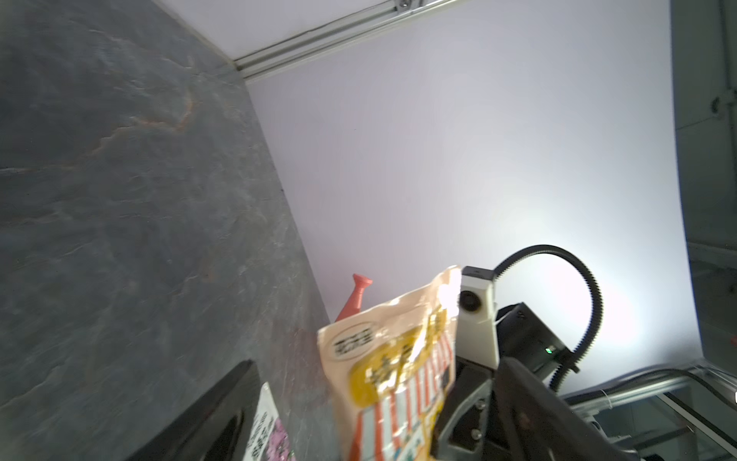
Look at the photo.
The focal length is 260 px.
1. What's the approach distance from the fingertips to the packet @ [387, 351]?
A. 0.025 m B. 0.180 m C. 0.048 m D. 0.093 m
A. 0.025 m
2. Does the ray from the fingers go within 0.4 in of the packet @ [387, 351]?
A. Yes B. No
B. No
